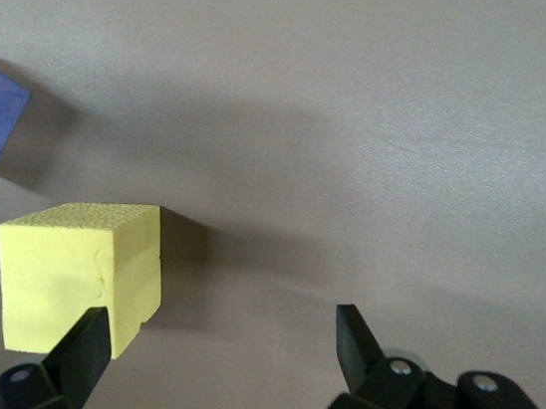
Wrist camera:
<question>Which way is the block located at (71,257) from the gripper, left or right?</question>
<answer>From what I can see, left.</answer>
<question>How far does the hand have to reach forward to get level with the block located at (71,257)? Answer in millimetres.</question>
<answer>Approximately 14 millimetres.</answer>
